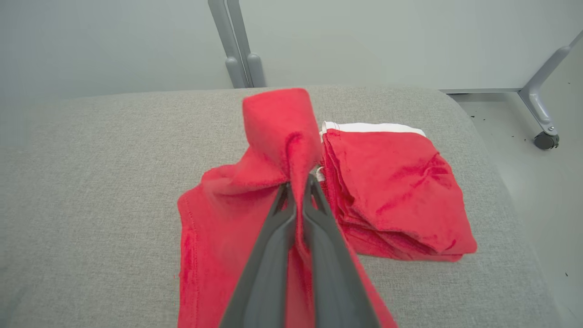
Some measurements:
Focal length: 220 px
Question: If I'm looking through this camera, how far away is the spot at (441, 146)? Reply in plain English.
Answer: The spot at (441, 146) sits 32.3 cm from the camera.

Question: Is the distance from the camera to the spot at (497, 308) greater than the distance to the spot at (99, 248)?
Answer: No.

Question: in the picture how much farther away the spot at (405, 20) is than the spot at (120, 275)
Reply in plain English.
Answer: How much farther the spot at (405, 20) is than the spot at (120, 275) from the camera: 27.6 cm.

Question: How far back from the lens is the spot at (172, 214)? Reply in plain English.
Answer: The image puts the spot at (172, 214) at a depth of 26.7 cm.

Question: What's the camera's distance to the spot at (102, 310)? Reply in plain English.
Answer: In camera coordinates, the spot at (102, 310) has a depth of 22.0 cm.

